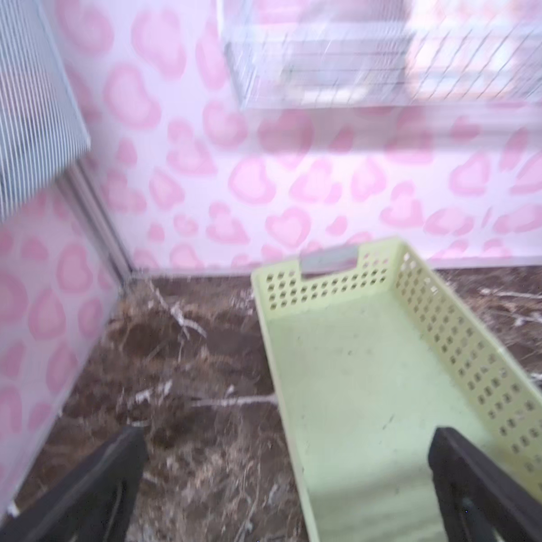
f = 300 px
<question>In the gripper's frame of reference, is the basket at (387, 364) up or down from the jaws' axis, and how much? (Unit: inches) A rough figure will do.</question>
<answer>7 inches down</answer>
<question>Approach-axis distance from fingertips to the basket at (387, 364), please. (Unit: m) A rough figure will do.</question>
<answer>0.22 meters</answer>
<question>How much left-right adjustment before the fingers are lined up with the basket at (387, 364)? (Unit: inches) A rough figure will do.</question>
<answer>5 inches to the right</answer>
